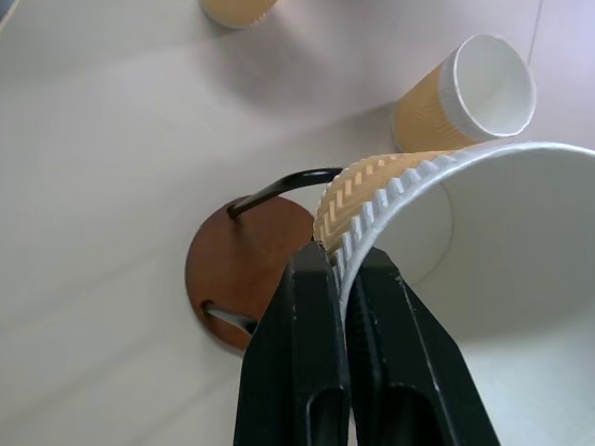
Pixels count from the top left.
What is the Euclidean distance between the point at [575, 412] and the point at [8, 89]? (in millimeters)
308
Distance of the point at [362, 45] relative to the point at [348, 30]? (in millimeters)
17
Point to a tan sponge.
not visible
Give a pixel on any cup wall, and its distance along the optical axis in millimeters.
[377, 199], 74mm
